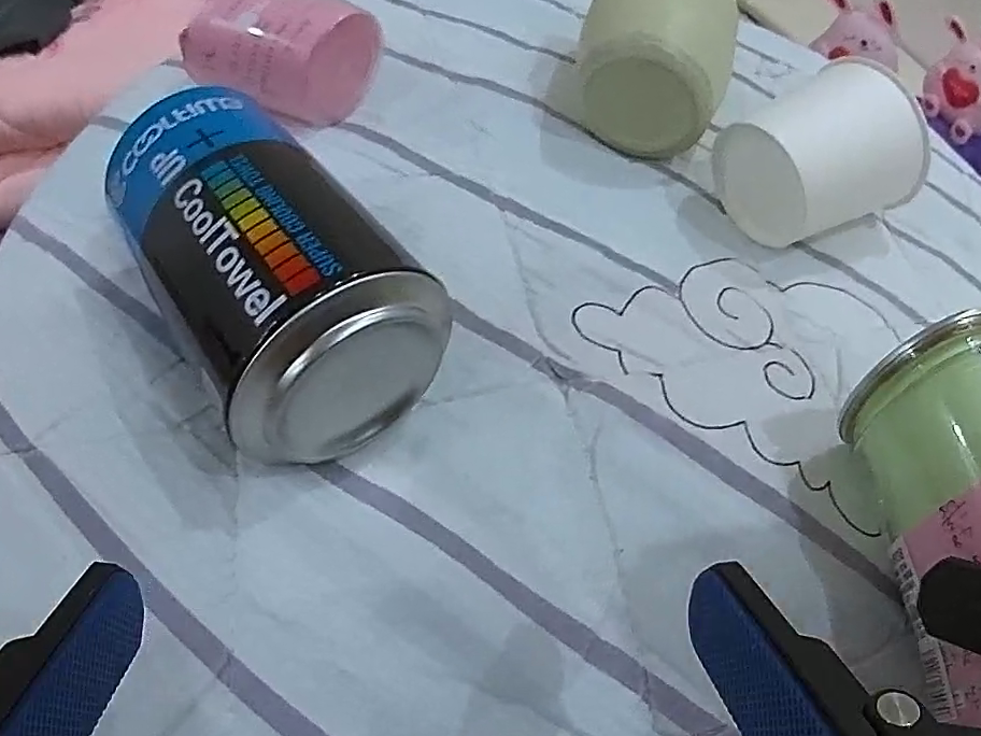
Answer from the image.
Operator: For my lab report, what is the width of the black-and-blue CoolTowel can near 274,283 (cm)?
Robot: 5 cm.
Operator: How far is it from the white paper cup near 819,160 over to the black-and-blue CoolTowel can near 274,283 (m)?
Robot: 0.20 m.
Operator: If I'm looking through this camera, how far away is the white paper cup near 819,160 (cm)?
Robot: 21 cm.
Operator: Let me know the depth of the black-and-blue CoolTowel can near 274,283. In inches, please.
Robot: 6 in.
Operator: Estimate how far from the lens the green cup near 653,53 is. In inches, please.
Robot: 9 in.
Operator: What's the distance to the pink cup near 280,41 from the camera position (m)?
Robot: 0.24 m.
